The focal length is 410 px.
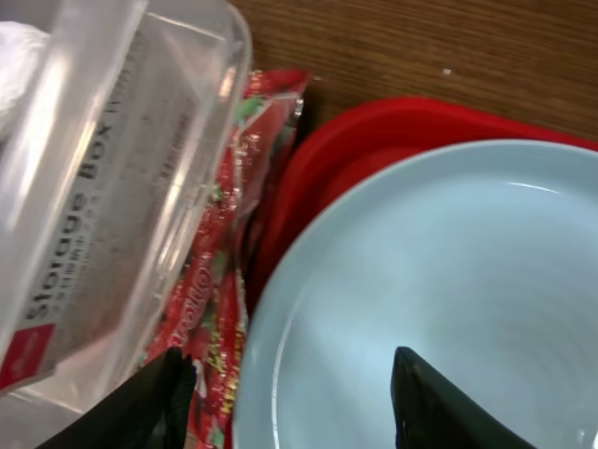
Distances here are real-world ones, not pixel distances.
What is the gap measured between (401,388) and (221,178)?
0.102m

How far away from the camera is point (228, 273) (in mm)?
146

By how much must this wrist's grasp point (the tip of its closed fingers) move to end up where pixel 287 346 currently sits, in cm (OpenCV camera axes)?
(-0.2, 1.1, 5.4)

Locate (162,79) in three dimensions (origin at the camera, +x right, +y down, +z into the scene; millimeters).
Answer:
(-44, -47, 130)

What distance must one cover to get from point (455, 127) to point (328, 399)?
11.3 cm

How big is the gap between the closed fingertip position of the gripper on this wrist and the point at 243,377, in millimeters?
51

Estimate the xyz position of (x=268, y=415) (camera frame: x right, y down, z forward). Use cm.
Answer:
(-1.1, 6.9, 14.4)

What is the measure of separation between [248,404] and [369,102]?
0.121 m

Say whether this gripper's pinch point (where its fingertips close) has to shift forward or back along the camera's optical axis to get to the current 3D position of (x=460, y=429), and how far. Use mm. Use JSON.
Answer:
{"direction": "back", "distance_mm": 36}

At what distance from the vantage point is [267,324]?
14.5 centimetres

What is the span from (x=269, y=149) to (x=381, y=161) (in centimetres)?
4.5

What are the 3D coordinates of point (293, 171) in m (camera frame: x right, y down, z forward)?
(-0.002, -0.020, 0.154)

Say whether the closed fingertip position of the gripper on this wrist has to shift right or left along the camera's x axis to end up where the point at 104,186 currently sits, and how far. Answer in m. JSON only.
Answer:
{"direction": "left", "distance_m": 0.048}

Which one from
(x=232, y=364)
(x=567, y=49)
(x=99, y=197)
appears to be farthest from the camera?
(x=567, y=49)

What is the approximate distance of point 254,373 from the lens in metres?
0.142

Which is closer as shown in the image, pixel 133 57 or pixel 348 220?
pixel 133 57

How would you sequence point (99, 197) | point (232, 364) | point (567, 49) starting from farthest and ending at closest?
point (567, 49)
point (232, 364)
point (99, 197)

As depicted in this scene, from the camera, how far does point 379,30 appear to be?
0.563ft

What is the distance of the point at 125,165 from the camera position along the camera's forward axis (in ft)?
0.376

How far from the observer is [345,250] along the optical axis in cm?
15.2

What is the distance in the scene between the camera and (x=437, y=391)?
0.230 feet

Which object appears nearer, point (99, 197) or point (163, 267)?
point (99, 197)

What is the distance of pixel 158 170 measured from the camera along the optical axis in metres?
0.143

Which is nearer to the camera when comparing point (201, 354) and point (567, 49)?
point (201, 354)

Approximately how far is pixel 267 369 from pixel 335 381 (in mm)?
26

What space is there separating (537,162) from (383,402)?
0.101m

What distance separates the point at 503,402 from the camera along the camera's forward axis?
0.147 m
